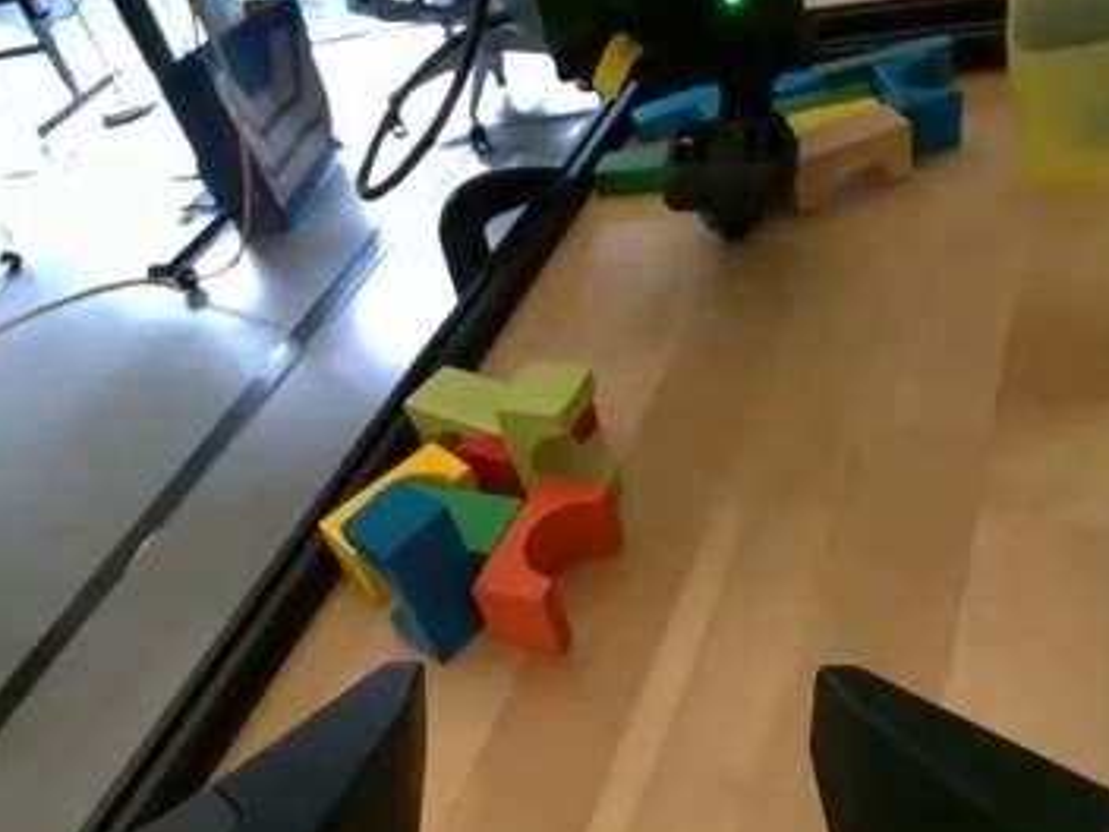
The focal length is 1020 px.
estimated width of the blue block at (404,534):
3 cm
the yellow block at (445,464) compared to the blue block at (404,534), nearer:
the blue block
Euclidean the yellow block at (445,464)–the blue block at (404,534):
8 cm
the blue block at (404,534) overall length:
7 cm
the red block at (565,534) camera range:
39 cm
